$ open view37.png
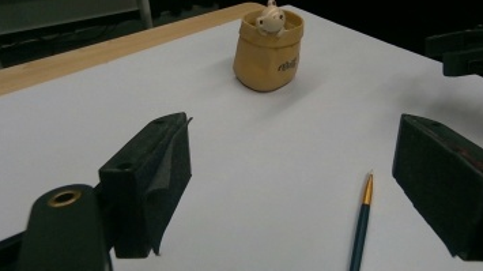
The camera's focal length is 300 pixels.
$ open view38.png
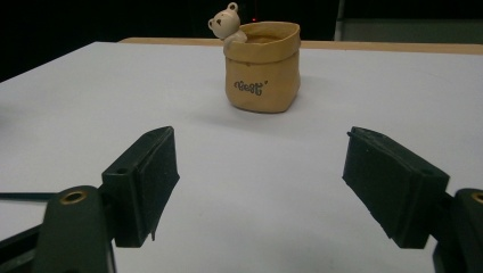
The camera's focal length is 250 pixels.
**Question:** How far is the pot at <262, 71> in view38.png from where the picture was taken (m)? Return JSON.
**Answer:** {"value_m": 0.235}

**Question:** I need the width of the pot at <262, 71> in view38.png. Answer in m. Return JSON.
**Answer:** {"value_m": 0.074}

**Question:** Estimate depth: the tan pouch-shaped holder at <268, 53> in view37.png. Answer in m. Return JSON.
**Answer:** {"value_m": 0.336}

